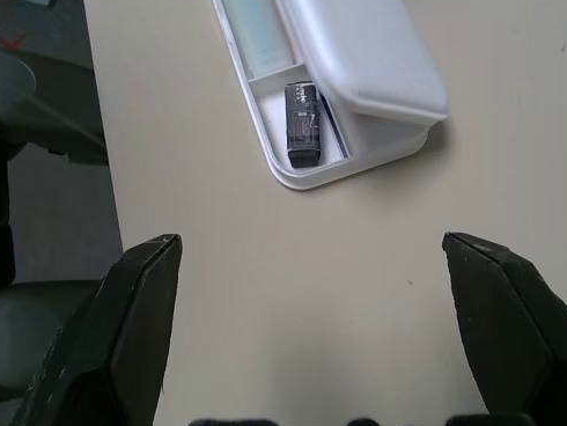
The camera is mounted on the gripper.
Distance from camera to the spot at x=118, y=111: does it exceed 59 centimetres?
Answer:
nope
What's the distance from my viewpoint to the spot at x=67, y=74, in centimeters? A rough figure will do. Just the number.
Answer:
45
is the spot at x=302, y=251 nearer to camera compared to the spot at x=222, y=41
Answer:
yep
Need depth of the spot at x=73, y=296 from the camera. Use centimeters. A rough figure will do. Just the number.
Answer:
39
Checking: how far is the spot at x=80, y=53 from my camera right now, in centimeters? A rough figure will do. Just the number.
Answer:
119
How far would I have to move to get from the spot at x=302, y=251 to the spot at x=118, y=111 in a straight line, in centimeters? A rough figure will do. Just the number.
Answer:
13
